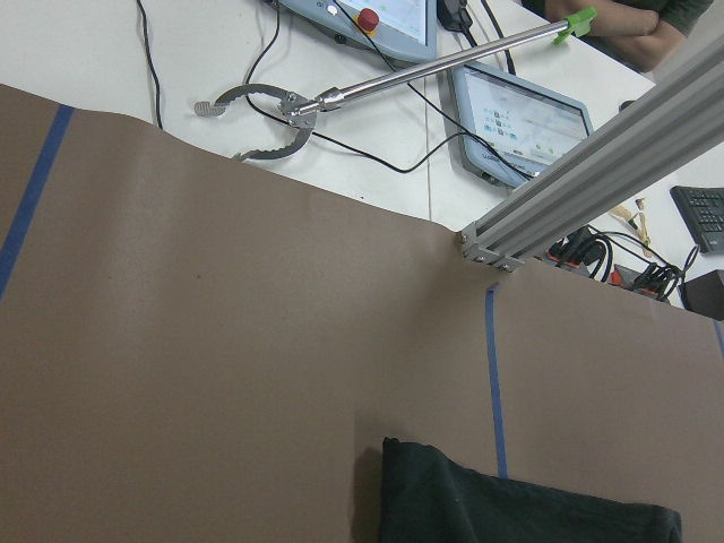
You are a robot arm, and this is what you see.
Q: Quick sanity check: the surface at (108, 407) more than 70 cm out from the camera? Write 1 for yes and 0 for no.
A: 0
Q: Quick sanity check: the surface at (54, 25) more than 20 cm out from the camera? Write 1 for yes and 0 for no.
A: 1
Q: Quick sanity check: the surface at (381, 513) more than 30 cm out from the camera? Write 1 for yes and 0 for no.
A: 1
